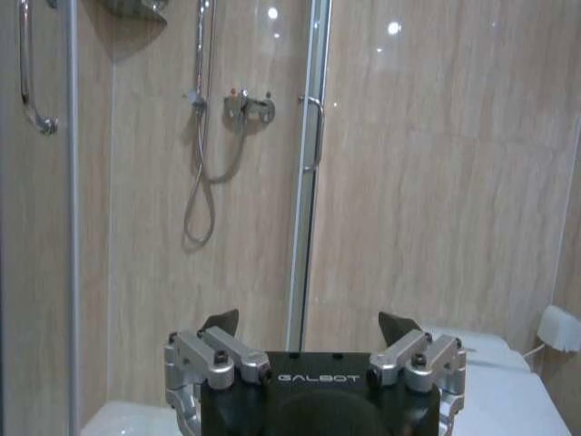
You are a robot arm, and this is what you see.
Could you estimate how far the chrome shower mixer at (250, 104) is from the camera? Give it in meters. Around 1.192 meters
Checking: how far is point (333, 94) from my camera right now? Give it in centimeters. Around 124.9 centimeters
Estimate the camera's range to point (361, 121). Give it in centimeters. Around 126.6 centimeters
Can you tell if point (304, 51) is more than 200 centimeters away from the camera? No
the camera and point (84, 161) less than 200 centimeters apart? Yes
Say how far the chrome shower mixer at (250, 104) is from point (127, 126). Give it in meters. Around 0.538 meters
